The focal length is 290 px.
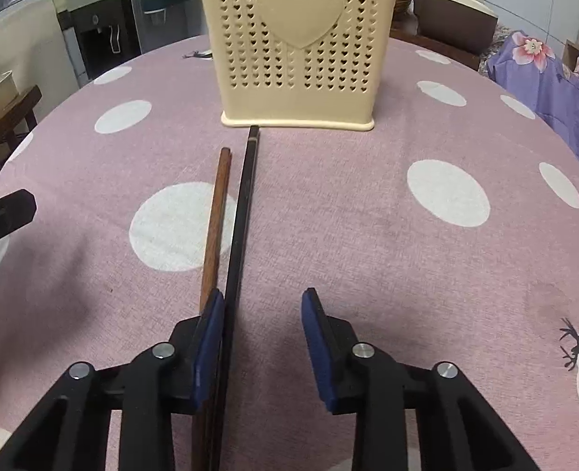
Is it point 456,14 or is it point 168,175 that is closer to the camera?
point 168,175

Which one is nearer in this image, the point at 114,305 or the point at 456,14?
the point at 114,305

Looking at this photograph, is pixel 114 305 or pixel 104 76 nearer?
pixel 114 305

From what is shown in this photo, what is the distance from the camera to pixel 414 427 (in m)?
0.098

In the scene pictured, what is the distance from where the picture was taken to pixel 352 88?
7.96 inches

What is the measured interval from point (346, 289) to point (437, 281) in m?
0.054

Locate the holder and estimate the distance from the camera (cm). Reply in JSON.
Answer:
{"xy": [297, 39], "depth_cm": 16.7}

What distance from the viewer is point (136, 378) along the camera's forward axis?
0.062 metres

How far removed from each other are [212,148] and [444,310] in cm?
19.4

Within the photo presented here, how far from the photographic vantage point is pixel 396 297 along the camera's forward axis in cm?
13.8

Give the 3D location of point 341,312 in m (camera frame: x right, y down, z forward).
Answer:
(0.025, 0.037, 0.133)

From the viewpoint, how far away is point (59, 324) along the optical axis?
11.8 centimetres

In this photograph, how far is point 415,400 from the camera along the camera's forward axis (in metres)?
0.068

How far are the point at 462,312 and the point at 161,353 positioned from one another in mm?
143

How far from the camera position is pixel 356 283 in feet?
0.468

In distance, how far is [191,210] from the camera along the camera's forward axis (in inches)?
6.74

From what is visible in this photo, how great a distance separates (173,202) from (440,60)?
522mm

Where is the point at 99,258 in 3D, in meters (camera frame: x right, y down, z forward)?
(-0.114, 0.015, 0.146)
